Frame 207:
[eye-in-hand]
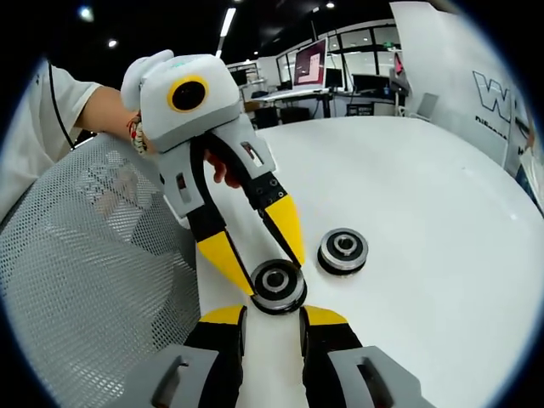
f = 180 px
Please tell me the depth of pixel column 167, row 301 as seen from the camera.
14.5 cm
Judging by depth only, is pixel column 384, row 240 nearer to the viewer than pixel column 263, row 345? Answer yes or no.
No
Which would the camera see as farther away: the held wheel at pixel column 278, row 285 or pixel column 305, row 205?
Pixel column 305, row 205
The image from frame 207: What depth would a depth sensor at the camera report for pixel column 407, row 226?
16.2 cm
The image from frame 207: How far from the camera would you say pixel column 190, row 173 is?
12.0 cm
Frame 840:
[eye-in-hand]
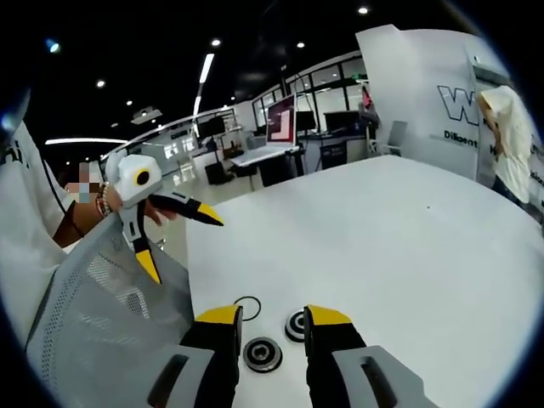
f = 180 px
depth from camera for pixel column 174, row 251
184.8 cm
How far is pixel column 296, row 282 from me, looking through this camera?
26.1 cm
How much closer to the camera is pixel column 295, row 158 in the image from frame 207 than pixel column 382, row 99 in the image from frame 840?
129.2 cm
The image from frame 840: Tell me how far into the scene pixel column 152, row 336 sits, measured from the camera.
16.9 cm
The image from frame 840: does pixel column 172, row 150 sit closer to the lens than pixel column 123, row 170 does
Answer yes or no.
No
